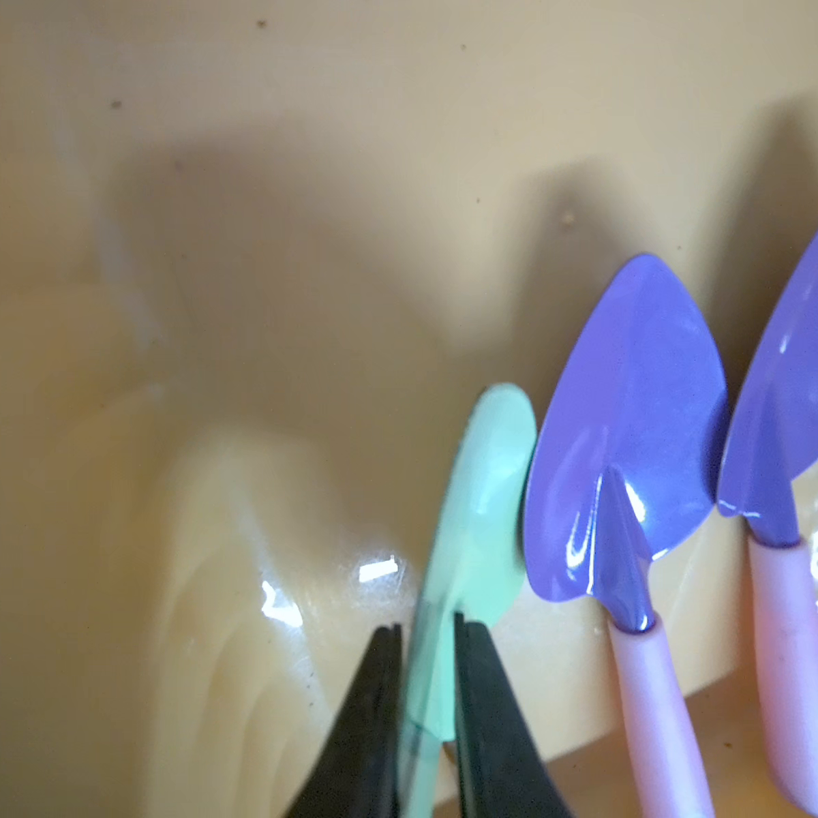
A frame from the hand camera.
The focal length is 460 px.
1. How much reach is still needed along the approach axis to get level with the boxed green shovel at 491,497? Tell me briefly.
2.9 centimeters.
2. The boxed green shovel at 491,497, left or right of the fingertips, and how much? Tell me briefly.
1.7 centimeters to the right, approximately.
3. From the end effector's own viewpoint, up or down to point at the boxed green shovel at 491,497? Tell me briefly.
Up.
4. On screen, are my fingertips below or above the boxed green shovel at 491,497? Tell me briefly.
The fingertips appear below the boxed green shovel at 491,497 in the 2D image.
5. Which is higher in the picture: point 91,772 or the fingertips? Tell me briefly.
The fingertips are higher in the picture.
